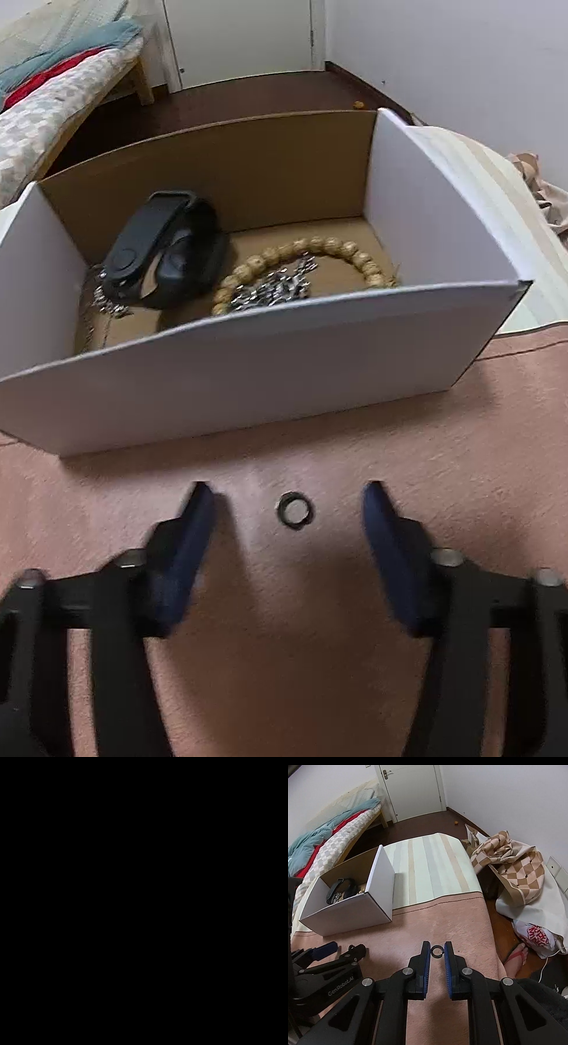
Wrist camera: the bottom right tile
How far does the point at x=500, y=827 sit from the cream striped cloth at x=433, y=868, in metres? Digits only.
0.893
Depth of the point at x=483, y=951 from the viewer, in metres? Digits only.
0.143
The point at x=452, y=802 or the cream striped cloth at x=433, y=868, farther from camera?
point at x=452, y=802
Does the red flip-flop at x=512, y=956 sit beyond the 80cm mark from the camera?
No
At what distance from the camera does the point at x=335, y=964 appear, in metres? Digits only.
0.102
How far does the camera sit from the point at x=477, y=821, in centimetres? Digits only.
107.9
